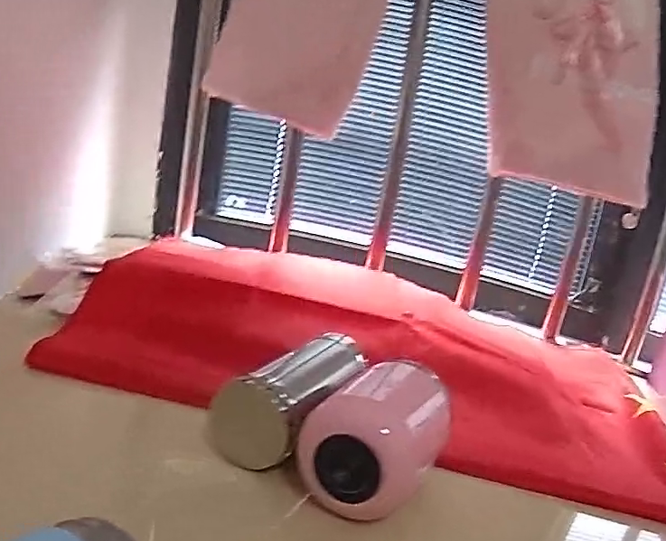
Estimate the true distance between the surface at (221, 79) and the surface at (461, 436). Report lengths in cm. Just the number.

51.2

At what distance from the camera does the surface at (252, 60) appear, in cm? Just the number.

77.7

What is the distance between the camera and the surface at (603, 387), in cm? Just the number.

75.4

